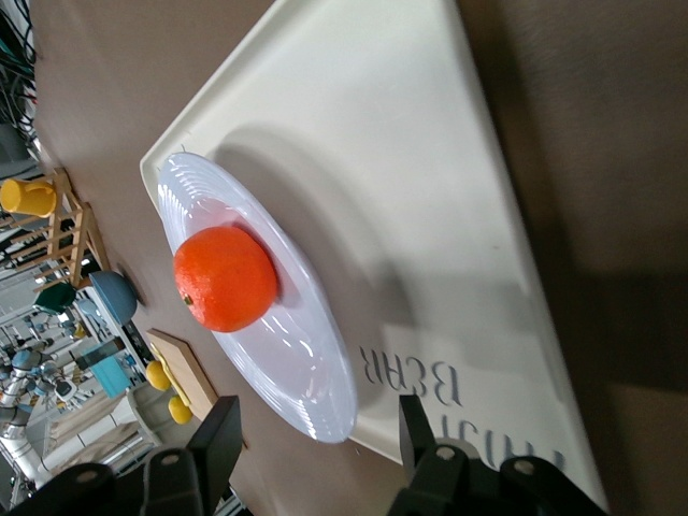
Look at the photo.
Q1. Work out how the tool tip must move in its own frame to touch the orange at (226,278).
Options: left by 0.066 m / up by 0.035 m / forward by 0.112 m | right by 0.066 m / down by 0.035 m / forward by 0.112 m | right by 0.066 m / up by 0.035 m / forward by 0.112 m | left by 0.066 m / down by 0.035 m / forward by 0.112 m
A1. left by 0.066 m / up by 0.035 m / forward by 0.112 m

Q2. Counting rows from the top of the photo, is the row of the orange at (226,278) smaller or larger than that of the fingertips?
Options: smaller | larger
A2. smaller

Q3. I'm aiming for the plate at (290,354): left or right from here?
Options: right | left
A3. left

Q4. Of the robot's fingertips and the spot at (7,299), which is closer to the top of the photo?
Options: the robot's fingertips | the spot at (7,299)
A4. the spot at (7,299)

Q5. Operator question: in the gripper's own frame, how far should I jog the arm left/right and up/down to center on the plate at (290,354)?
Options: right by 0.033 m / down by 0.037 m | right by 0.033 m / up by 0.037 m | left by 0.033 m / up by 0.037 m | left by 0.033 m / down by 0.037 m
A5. left by 0.033 m / down by 0.037 m

